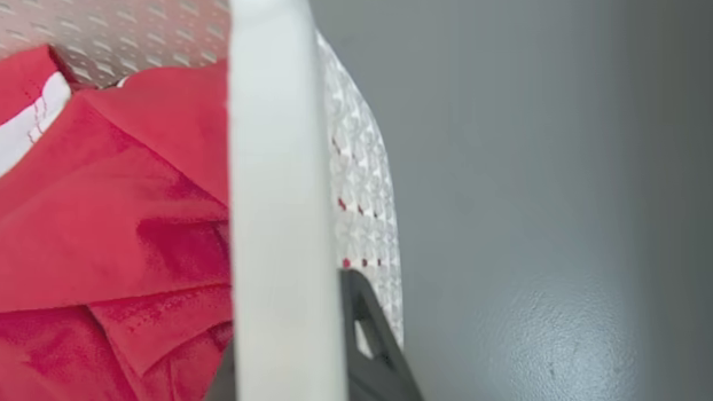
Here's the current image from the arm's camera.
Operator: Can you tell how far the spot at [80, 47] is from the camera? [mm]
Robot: Roughly 185 millimeters
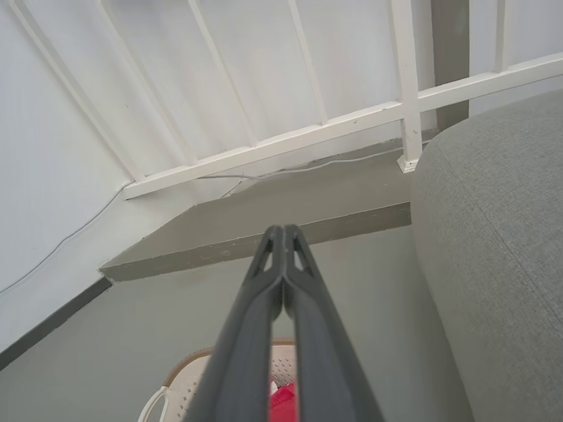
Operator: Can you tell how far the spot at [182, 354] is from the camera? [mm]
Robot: Roughly 649 millimeters
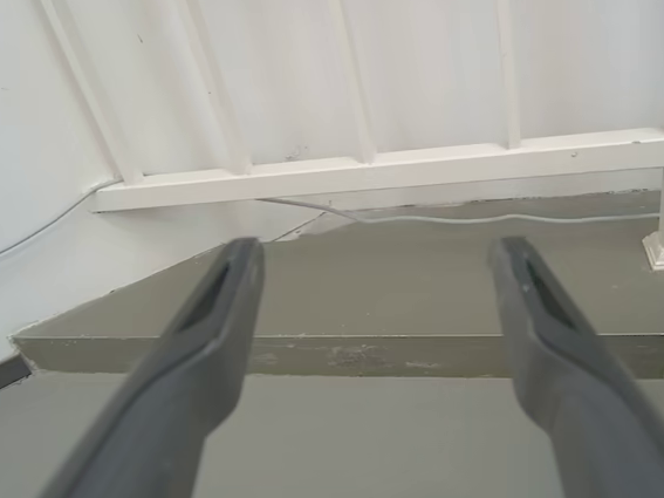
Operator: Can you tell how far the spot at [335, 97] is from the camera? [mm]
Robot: Roughly 998 millimeters
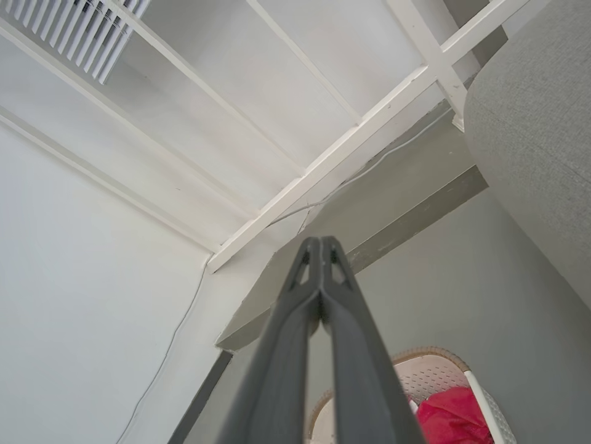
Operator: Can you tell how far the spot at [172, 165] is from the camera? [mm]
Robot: Roughly 932 millimeters
